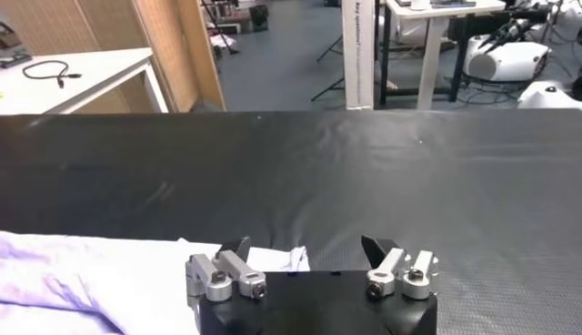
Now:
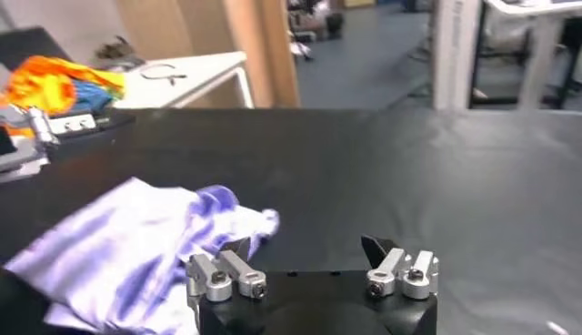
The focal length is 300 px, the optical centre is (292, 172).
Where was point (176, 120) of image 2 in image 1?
[58, 129]
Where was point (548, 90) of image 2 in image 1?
[446, 82]
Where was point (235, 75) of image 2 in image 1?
[143, 73]
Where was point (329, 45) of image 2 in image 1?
[254, 38]
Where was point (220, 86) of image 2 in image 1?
[134, 83]
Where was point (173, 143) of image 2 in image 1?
[52, 157]
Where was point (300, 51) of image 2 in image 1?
[224, 43]
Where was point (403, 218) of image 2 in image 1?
[280, 225]
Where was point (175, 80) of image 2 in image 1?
[65, 80]
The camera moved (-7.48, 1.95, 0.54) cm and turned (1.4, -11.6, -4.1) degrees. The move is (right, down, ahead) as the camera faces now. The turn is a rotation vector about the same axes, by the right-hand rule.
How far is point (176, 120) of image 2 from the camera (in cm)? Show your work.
Same point in image 1: (58, 129)
Lens distortion: small
With the camera's turn undone = (58, 129) rotated by (-1.4, 11.6, 4.1) degrees = (147, 129)
Disparity in x = 147 − 176 = -29 px
Pixels from centre = 147 − 292 = -145 px
Depth = (focal length × move right − pixels from centre × move ahead) ÷ disparity = (300 × (-7.48) − (-145) × 0.54) ÷ (-29) = (-2244 − (-78.3)) ÷ (-29) = -2165.7 ÷ (-29) = 74.7 cm
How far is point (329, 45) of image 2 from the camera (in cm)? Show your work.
Same point in image 1: (254, 38)
Lens distortion: small
With the camera's turn undone = (254, 38) rotated by (-1.4, 11.6, 4.1) degrees = (324, 47)
Disparity in x = 324 − 329 = -5 px, too small to triangulate
Depth by eye ≈ 443.5 cm
